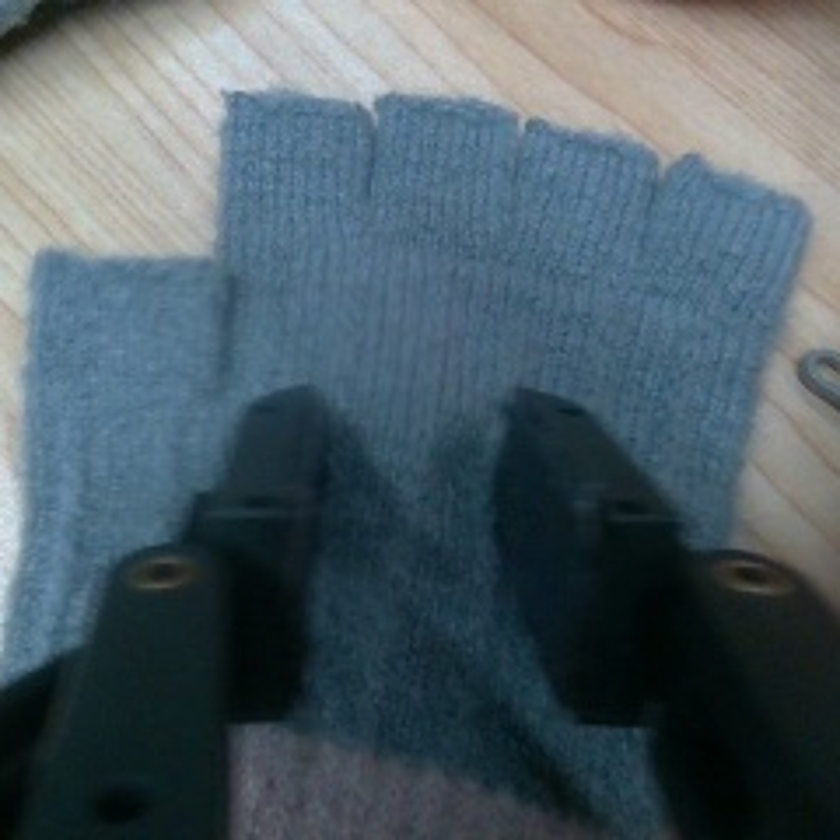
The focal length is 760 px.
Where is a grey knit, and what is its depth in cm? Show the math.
Position in the image: (463, 260)
Edge pixels: (299, 726), (459, 102)
Size in the image = √((459 - 299)² + (726 - 102)²) = 644 px
Real size ≈ 8.9 cm
Depth = focal length · real size / size in the image = 760 · 8.9 / 644 = 10.5 cm
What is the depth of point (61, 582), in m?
0.098
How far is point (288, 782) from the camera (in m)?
0.085
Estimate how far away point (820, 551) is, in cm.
11.3
